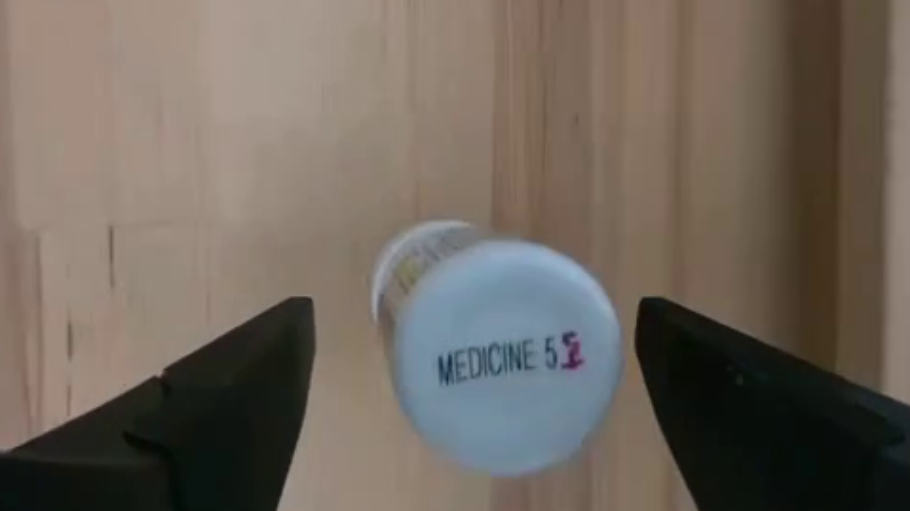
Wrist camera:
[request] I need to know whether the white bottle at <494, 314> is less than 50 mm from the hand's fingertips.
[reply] yes
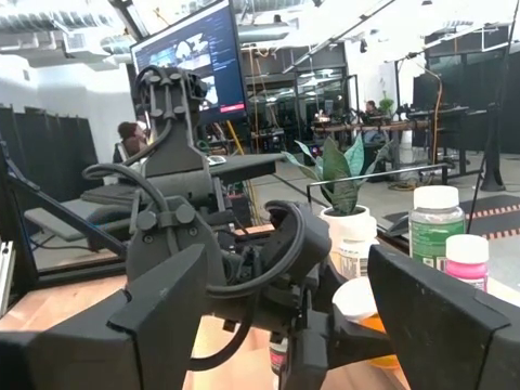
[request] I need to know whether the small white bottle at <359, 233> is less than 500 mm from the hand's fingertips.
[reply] yes
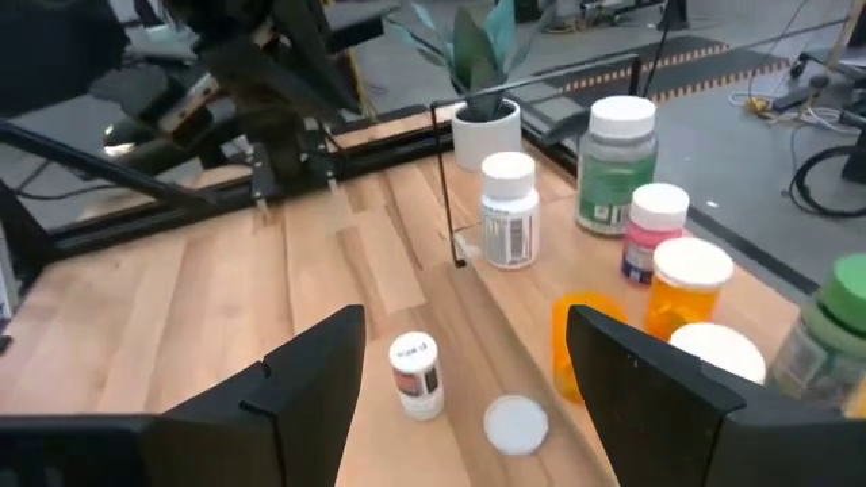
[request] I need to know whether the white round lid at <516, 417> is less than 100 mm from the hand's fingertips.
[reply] no
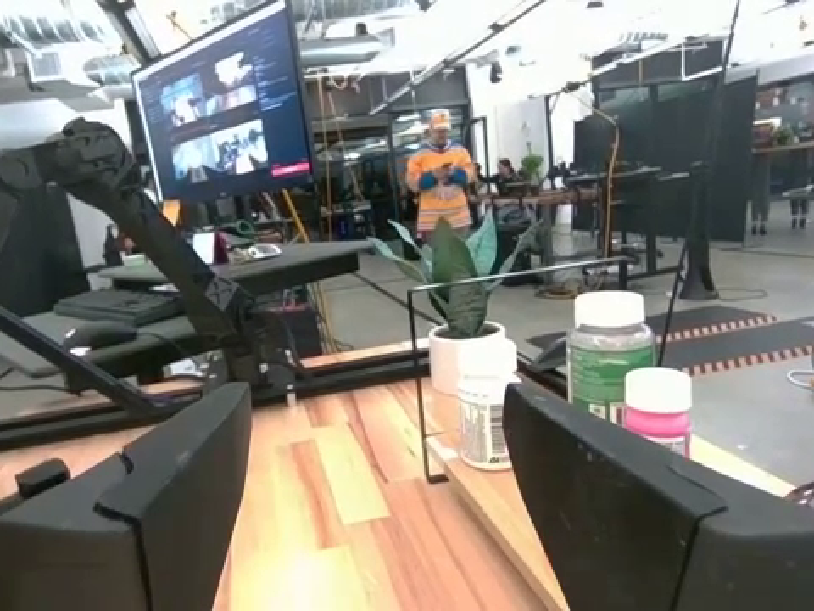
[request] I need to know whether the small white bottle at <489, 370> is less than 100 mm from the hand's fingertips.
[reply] no
